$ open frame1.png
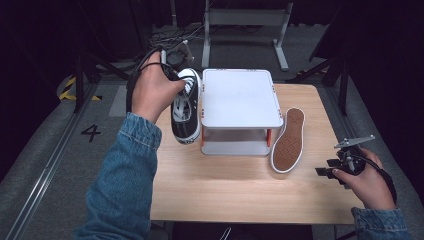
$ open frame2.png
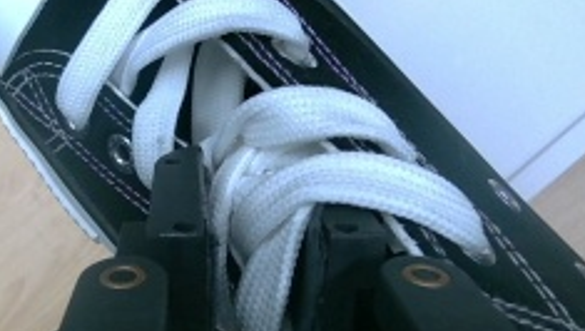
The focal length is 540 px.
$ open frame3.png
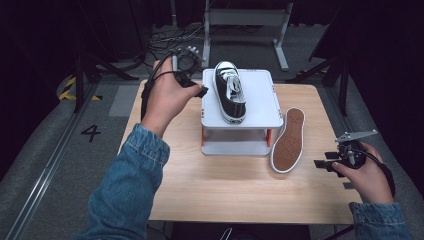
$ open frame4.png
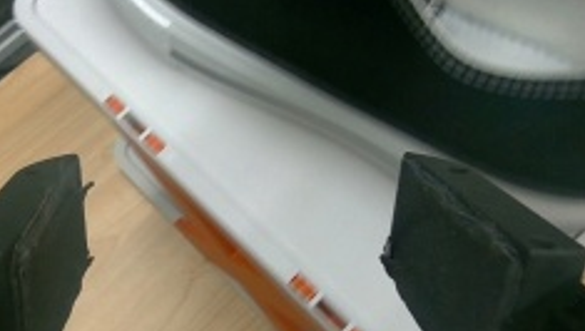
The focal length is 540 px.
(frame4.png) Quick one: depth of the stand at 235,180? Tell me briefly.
The scene depth at the stand at 235,180 is 21.0 cm.
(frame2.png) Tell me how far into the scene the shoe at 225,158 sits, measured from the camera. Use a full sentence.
From the look of it, the shoe at 225,158 is 12.0 cm from the camera.
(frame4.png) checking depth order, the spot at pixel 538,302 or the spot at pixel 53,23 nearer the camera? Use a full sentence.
Looking at the spot at pixel 538,302 and the spot at pixel 53,23, the camera sits closer to the spot at pixel 538,302.
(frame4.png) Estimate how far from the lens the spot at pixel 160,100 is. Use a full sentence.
The camera sees the spot at pixel 160,100 at a depth of 22.5 cm.
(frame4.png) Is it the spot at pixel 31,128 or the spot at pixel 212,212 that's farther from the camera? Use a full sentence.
Of the spot at pixel 31,128 and the spot at pixel 212,212, the more remote from the camera is the spot at pixel 31,128.
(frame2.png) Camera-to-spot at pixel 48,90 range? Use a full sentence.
The camera is separated from the spot at pixel 48,90 by 13.6 cm.
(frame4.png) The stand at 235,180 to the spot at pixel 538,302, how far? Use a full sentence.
From the stand at 235,180 to the spot at pixel 538,302 it is 14.2 cm.
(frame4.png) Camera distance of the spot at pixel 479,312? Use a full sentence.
The estimated depth of the spot at pixel 479,312 from the camera is 8.7 cm.
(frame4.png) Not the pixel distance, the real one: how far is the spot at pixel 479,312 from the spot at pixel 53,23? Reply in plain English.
Straight-line distance, the spot at pixel 479,312 to the spot at pixel 53,23: 22.9 cm.
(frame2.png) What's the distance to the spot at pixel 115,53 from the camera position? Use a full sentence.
Measured from the camera, the spot at pixel 115,53 is 12.6 cm away.
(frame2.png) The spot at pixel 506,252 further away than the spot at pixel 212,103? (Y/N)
N.
